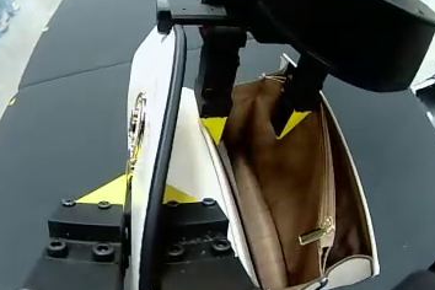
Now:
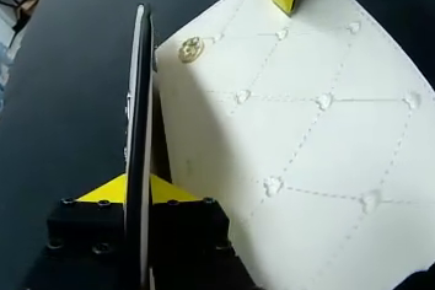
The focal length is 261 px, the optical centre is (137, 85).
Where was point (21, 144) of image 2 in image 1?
[40, 141]
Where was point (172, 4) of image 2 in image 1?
hidden
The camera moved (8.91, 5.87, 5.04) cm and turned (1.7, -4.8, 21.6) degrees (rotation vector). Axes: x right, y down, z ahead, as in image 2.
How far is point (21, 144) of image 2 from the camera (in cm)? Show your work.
Same point in image 1: (40, 141)
Lens distortion: too large to triangulate
Depth: about 33.4 cm
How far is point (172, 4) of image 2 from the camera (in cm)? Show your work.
Same point in image 1: hidden, so can't triangulate
Depth: about 31.0 cm
